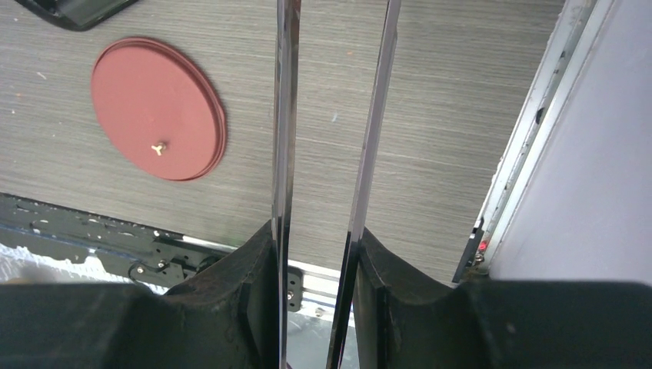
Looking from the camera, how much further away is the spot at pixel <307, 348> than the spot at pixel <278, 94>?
18.4 cm

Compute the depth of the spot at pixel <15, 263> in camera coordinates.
53.9 cm

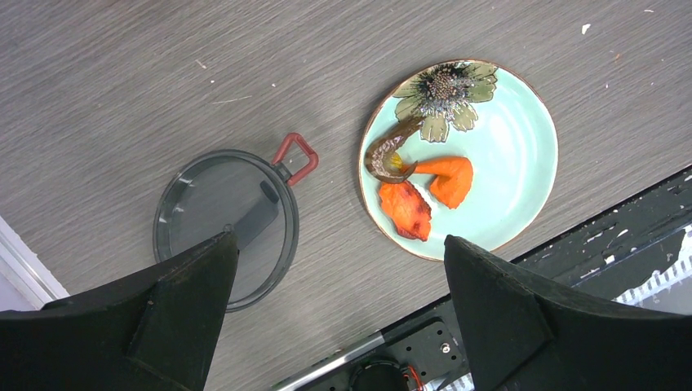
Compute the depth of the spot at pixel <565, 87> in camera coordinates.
35.4 cm

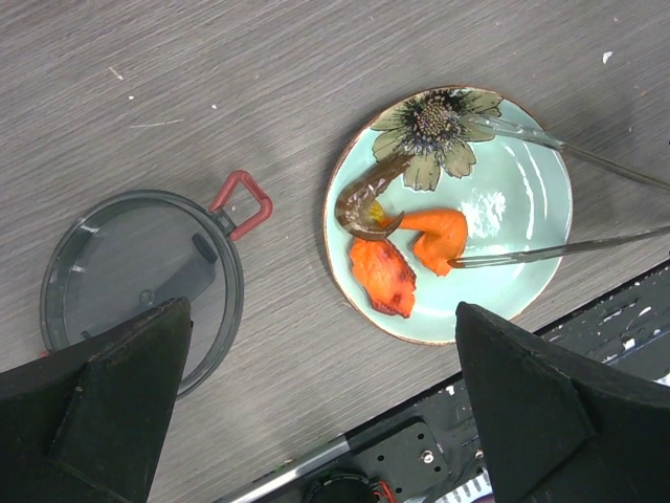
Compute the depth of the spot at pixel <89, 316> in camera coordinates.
32.6 cm

